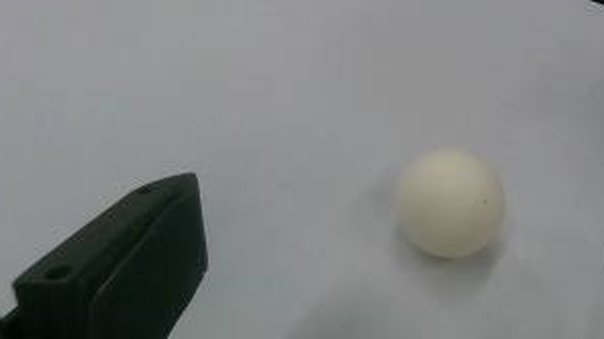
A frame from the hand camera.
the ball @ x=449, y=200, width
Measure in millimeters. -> Approx. 37 millimeters.
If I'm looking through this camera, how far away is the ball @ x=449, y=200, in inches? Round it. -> Approx. 6 inches.
